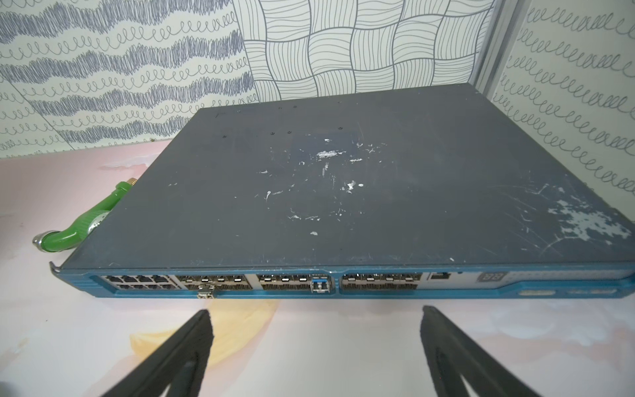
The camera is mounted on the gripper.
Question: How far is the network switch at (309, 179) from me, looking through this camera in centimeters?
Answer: I'd say 23 centimetres.

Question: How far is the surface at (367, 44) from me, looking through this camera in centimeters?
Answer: I'd say 36 centimetres.

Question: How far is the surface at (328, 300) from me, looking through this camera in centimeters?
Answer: I'd say 19 centimetres.

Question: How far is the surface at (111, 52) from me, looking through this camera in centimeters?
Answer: I'd say 35 centimetres.

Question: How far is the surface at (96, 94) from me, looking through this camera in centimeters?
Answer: I'd say 39 centimetres.

